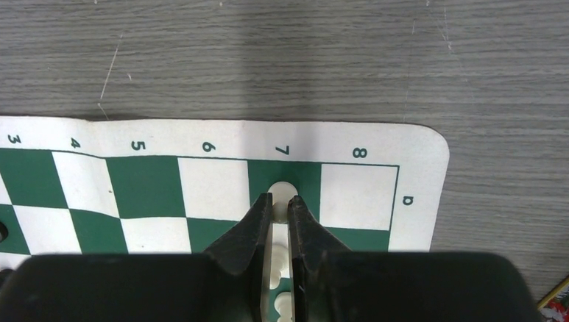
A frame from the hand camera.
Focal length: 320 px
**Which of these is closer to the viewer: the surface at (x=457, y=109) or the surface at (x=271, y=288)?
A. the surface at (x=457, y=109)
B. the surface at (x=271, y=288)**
A

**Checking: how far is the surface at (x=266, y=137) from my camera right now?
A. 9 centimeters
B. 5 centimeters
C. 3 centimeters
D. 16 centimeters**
D

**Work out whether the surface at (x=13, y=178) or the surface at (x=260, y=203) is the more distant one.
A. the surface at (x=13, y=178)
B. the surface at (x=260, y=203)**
A

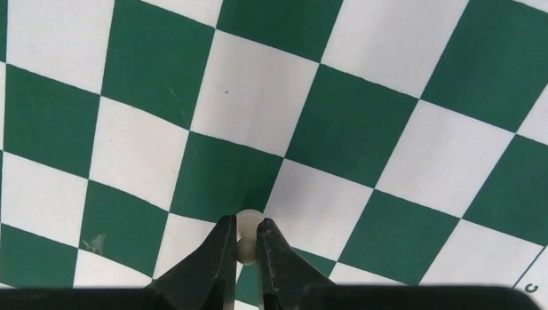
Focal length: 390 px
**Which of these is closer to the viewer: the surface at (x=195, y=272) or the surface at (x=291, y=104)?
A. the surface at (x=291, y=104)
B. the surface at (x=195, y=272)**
B

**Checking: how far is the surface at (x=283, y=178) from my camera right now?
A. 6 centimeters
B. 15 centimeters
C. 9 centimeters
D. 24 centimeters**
B

